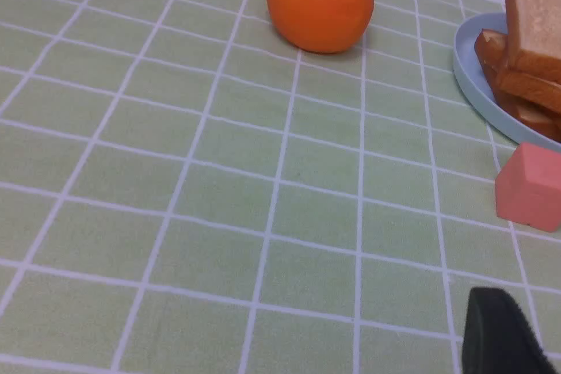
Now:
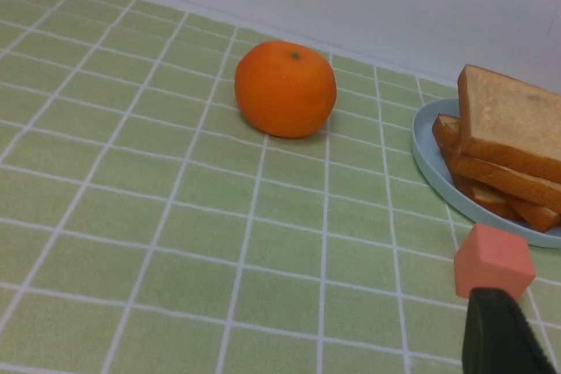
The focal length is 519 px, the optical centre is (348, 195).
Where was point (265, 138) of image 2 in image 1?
[299, 54]
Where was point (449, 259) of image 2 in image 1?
[490, 181]
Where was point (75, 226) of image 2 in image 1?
[110, 138]
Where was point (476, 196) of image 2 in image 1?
[521, 116]
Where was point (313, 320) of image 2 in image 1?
[351, 236]
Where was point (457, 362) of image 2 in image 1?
[497, 280]
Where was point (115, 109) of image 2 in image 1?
[145, 20]
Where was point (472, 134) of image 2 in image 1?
[522, 46]
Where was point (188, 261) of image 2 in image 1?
[224, 175]
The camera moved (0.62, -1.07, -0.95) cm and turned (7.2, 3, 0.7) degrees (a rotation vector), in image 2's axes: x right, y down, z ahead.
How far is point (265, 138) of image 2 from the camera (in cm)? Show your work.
In image 1: (299, 54)
Lens distortion: small
Without the rotation = (299, 54) rotated by (-7.2, -3, -0.7) degrees = (272, 122)
Parallax in y = 122 - 138 = -16 px
Pixels from centre = 122 - 195 = -73 px
Depth = (focal length · move down - pixels from centre · move ahead) / parallax = (519 · (-1.07) - (-73) · (-0.95)) / (-16) = (-555.33 - 69.35) / (-16) = -624.68 / (-16) = 39.0 cm
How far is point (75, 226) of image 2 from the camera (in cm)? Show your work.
In image 1: (110, 138)
Lens distortion: small
Without the rotation = (110, 138) rotated by (-7.2, -3, -0.7) degrees = (77, 206)
Parallax in y = 206 - 226 = -20 px
Pixels from centre = 206 - 195 = 11 px
Depth = (focal length · move down - pixels from centre · move ahead) / parallax = (519 · (-1.07) - 11 · (-0.95)) / (-20) = (-555.33 - (-10.45)) / (-20) = -544.88 / (-20) = 27.2 cm
